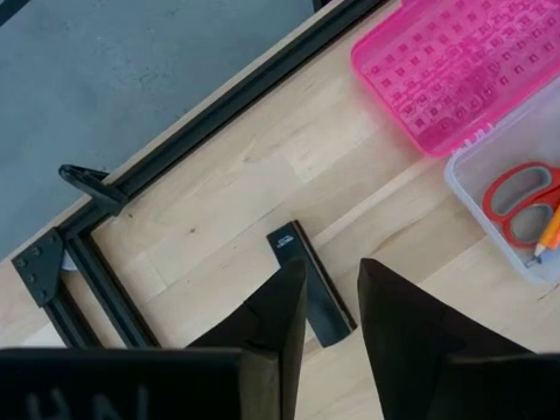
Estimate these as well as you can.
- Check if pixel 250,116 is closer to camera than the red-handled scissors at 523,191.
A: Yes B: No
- B: No
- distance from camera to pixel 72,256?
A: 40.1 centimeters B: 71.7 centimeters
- A: 40.1 centimeters
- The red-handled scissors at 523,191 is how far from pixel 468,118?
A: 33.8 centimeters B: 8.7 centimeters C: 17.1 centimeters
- B: 8.7 centimeters
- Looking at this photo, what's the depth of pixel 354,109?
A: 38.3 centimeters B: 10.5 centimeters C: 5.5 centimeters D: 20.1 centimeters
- A: 38.3 centimeters
